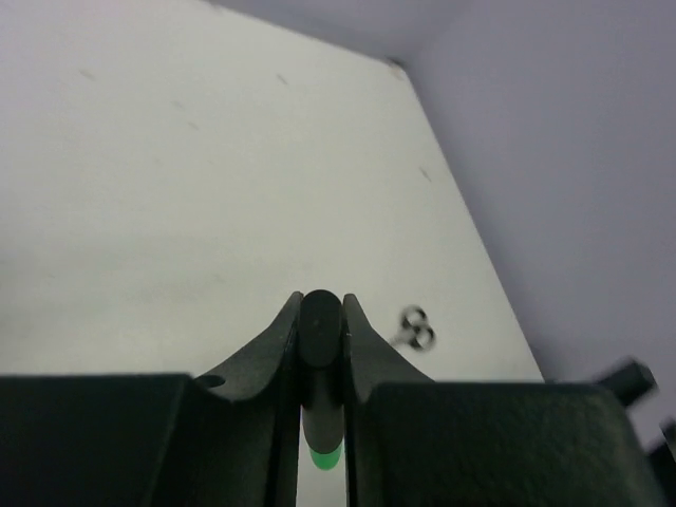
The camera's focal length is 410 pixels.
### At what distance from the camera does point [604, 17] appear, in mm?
694

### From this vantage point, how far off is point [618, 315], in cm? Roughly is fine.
69

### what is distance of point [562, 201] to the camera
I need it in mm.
752

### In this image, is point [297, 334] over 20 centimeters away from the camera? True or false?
false

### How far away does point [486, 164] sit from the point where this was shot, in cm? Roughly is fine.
86

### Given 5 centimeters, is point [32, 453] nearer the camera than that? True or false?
true

